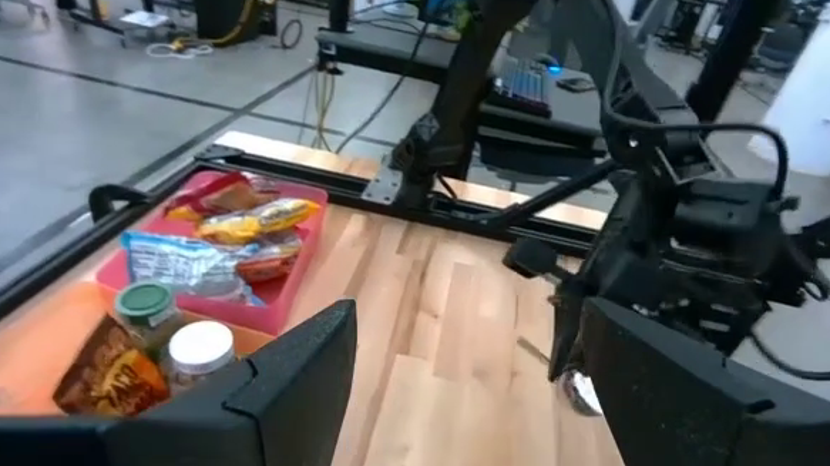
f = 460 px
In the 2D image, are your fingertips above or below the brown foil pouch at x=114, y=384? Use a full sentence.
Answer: In the 2D image, the fingertips are above the brown foil pouch at x=114, y=384.
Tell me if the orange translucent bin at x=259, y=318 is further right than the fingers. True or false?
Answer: False.
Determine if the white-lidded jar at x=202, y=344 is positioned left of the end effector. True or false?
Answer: True.
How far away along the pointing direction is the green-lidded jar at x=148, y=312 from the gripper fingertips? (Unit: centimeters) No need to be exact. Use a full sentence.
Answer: To be level with the green-lidded jar at x=148, y=312, the gripper must still advance 24cm.
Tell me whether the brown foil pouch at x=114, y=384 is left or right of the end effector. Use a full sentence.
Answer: In this image, the brown foil pouch at x=114, y=384 sits on the gripper's left.
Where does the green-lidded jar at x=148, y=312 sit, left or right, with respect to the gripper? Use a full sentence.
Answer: Relative to the gripper, the green-lidded jar at x=148, y=312 is on the left.
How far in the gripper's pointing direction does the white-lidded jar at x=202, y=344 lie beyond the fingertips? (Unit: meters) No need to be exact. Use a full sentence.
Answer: Along the tool axis, the white-lidded jar at x=202, y=344 sits beyond the tool tip by 0.21m.
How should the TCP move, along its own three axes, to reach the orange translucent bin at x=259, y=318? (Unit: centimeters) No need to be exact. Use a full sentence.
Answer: The fingertips will meet the orange translucent bin at x=259, y=318 after a gripper-frame move of 19cm to the left, 20cm down and 34cm forward.
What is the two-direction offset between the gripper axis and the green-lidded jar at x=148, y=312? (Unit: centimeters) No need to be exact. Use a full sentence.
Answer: To center the green-lidded jar at x=148, y=312 on the tool axis, the gripper moves 24cm to the left and 13cm down.
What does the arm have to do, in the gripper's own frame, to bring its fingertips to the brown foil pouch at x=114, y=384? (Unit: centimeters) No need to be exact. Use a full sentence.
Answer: In the end effector's own frame, reaching the brown foil pouch at x=114, y=384 takes a move of 25cm to the left, 17cm down and 19cm forward.
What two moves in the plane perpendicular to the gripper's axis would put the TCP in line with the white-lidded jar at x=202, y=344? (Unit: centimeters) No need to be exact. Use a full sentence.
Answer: Aligning the claw with the white-lidded jar at x=202, y=344 in the tool frame takes 19cm to the left and 15cm down.
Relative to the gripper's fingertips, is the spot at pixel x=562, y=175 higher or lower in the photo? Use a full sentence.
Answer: In the photo, the spot at pixel x=562, y=175 appears higher than the gripper's fingertips.
